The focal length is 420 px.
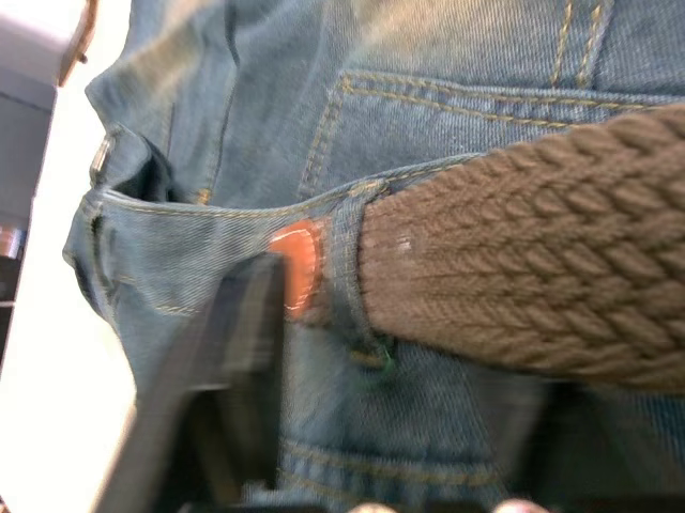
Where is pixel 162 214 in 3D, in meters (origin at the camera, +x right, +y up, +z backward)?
(-0.074, 0.017, -0.175)

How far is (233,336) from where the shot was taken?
6.7 cm

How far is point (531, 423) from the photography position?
6.3 cm

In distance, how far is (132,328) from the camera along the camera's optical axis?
0.196 meters

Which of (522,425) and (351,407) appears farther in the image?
(351,407)

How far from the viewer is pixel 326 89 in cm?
16.6

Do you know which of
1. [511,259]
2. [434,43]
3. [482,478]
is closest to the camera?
[511,259]

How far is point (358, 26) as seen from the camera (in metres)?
0.162

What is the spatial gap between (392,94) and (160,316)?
13.0 cm

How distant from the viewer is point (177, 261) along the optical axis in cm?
17.0

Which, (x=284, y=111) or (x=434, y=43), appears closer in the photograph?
(x=434, y=43)

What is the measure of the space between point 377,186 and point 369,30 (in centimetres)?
8.1

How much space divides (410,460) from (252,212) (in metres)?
0.094

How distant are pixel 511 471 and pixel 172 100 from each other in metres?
0.297

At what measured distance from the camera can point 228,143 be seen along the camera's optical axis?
21.7 cm

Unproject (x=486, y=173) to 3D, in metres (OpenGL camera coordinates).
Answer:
(0.024, 0.013, -0.065)

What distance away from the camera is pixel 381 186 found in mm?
111

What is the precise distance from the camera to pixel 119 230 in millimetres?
199

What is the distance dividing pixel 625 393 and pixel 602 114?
0.068 metres

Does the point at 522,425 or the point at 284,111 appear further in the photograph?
the point at 284,111

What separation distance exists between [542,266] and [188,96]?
262 mm

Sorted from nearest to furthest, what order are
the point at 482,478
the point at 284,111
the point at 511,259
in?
the point at 511,259 → the point at 482,478 → the point at 284,111

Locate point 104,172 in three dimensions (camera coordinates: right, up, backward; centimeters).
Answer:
(-14.8, 5.2, -26.4)
